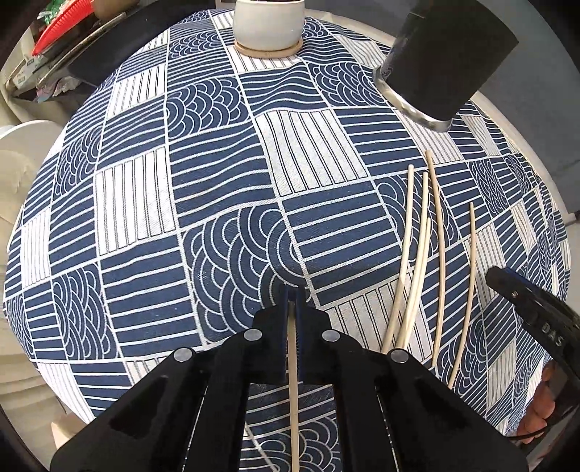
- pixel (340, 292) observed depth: 136 mm
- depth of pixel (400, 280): 142 mm
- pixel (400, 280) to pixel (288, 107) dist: 164 mm
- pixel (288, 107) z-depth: 169 mm
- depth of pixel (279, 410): 112 mm
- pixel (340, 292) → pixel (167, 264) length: 112 mm
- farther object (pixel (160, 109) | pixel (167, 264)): pixel (160, 109)
